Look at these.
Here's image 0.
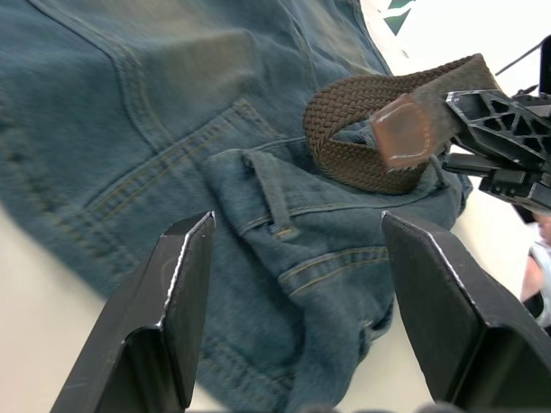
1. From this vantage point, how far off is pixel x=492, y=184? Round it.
~23 cm
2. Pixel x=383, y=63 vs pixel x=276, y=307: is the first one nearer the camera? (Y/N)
N
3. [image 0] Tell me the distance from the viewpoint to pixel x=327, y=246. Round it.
~18 cm
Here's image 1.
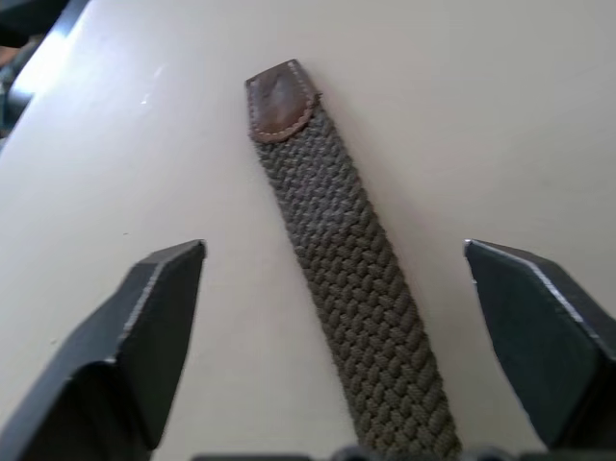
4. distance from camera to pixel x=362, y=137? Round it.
~15 cm
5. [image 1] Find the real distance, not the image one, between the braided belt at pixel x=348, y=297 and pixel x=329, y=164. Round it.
~5 cm
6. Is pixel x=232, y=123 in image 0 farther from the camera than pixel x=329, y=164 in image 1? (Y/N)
Y
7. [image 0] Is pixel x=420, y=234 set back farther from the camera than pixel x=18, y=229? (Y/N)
N
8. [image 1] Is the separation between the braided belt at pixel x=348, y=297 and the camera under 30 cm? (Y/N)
Y
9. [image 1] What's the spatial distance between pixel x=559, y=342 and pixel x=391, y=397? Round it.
~5 cm
